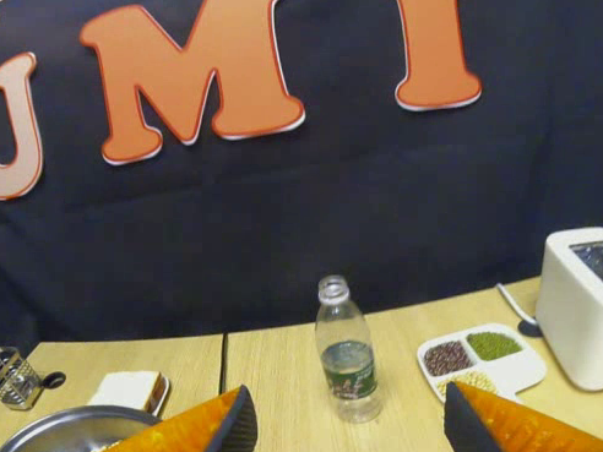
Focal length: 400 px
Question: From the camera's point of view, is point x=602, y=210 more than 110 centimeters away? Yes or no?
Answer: No.

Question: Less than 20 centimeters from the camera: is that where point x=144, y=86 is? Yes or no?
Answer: No.

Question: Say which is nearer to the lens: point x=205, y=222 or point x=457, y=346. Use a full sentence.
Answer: Checking point x=205, y=222 against point x=457, y=346, the one with less depth is point x=457, y=346.

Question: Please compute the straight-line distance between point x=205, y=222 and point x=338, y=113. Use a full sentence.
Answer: As the crow flies, point x=205, y=222 to point x=338, y=113 is 30 centimeters.

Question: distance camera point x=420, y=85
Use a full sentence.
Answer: The photo places point x=420, y=85 at a depth of 60 centimeters.

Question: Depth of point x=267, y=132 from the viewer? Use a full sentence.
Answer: The z-distance from the camera to point x=267, y=132 is 60 centimeters.

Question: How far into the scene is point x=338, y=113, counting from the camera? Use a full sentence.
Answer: Seen from the camera, point x=338, y=113 lies at a depth of 61 centimeters.

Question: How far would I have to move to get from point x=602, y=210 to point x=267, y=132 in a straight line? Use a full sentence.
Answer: Measured in 3D, the distance from point x=602, y=210 to point x=267, y=132 is 69 centimeters.

